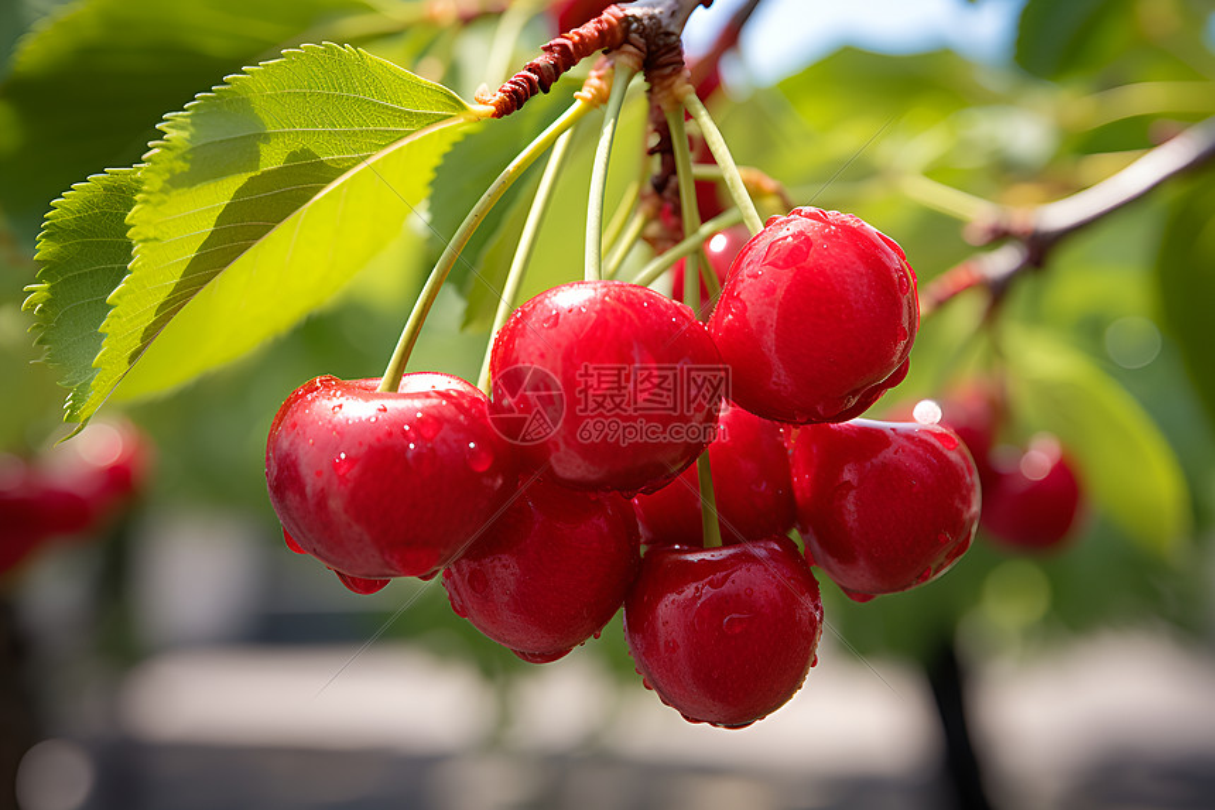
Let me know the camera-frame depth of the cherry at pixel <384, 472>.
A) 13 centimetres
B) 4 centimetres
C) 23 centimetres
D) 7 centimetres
A
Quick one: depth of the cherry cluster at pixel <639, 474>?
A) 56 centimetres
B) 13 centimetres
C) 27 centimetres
B
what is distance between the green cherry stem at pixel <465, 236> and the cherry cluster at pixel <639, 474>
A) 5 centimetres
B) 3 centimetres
B
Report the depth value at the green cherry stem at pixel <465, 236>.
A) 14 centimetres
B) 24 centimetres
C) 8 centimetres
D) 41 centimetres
A
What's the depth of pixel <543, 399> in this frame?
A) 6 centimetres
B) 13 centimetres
B
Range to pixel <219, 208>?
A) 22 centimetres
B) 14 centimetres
B
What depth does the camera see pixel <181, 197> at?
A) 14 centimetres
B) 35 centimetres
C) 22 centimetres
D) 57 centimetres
A
